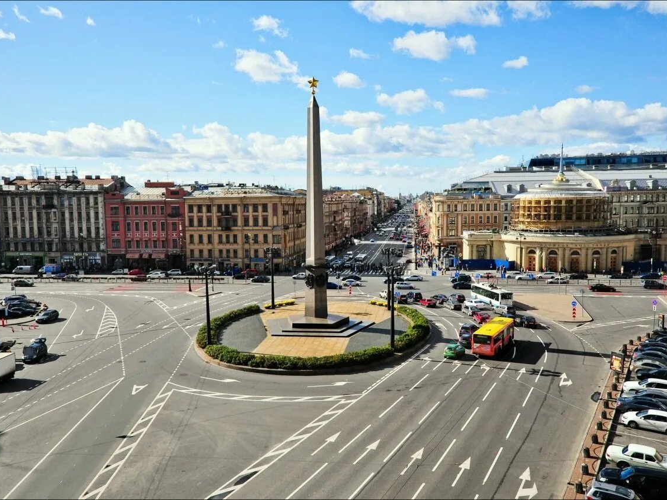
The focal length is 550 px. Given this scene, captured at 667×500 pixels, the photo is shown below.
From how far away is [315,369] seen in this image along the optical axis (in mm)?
32339

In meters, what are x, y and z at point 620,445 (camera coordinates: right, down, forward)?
(12.06, 8.20, 23.03)

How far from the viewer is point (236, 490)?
18939 millimetres

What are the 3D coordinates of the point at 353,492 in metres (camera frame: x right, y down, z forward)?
(0.69, 8.35, 18.86)

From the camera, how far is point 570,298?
60411mm

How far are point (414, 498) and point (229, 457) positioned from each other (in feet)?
24.4

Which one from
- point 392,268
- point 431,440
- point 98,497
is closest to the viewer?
point 98,497

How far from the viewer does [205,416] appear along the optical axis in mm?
25616

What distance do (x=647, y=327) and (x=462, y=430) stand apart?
30.1 m

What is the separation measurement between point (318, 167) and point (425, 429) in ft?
74.6

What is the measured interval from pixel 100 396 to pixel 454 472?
60.9ft

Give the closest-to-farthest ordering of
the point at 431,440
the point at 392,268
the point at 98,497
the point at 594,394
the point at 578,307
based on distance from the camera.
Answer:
the point at 98,497, the point at 431,440, the point at 594,394, the point at 392,268, the point at 578,307

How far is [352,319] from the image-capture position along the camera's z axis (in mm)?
46162

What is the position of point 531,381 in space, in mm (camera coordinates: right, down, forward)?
(11122, 7405, 30838)

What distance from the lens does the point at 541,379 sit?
102 feet

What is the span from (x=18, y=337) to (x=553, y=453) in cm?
4102

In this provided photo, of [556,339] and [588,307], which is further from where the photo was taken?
[588,307]

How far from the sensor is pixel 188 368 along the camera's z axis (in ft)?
111

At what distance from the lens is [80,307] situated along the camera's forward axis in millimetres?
57928

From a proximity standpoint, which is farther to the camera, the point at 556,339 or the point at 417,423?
the point at 556,339

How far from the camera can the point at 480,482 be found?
19.5m

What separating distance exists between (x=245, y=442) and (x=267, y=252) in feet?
185

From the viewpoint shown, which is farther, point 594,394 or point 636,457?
point 594,394
